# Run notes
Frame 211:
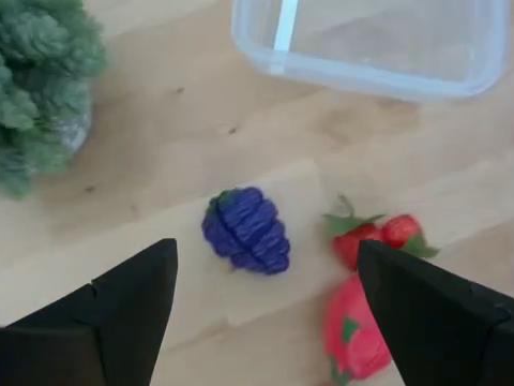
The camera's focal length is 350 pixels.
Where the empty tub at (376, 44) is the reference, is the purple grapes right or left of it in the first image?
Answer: left
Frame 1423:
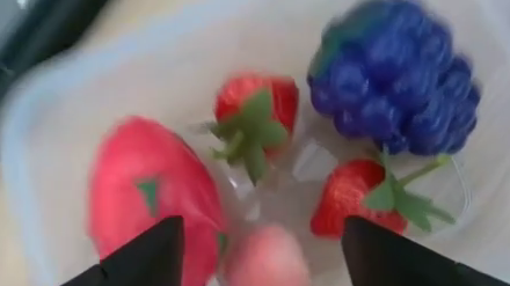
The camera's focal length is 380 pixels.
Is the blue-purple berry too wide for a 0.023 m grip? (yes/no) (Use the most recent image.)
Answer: yes
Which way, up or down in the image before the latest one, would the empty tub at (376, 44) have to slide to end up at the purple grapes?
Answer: down
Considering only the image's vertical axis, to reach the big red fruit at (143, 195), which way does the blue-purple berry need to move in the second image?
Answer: down
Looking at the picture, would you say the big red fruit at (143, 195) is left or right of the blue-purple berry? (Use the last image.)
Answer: left
